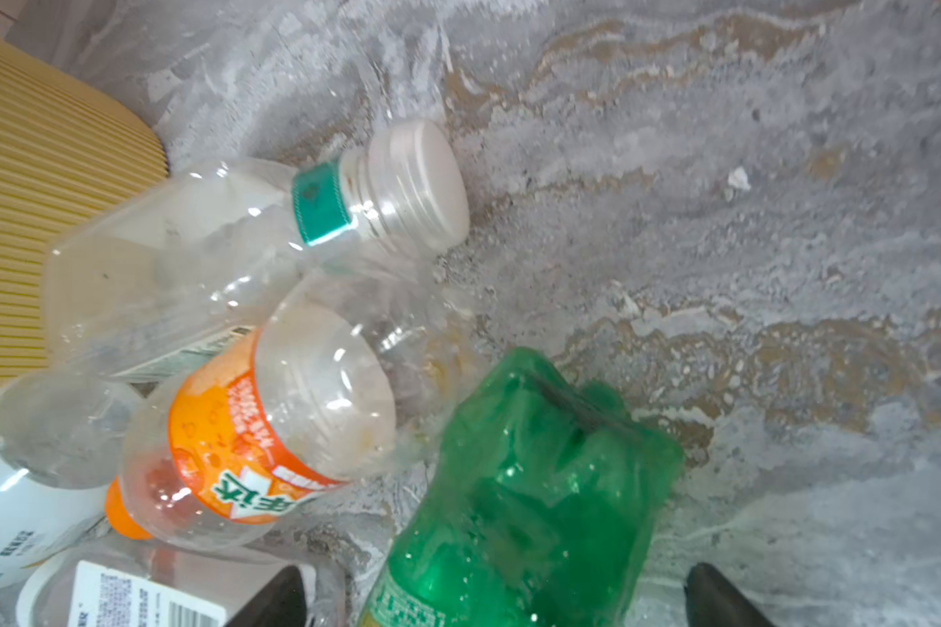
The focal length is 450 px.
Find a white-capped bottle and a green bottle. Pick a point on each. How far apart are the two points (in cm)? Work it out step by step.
White-capped bottle: pixel (167, 279), depth ≈ 15.7 cm
Green bottle: pixel (501, 594), depth ≈ 10.7 cm
Offset across the image ≈ 13.7 cm
Depth offset = 15.7 - 10.7 = 5.0 cm
Straight-line distance = sqrt(offset across the image^2 + depth offset^2) = sqrt(13.7^2 + 5.0^2) = 14.6 cm
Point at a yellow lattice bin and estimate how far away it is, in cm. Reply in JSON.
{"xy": [9, 149], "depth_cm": 20.2}
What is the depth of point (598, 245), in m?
0.15
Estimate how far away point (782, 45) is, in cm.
13.2
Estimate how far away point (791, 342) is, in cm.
12.3
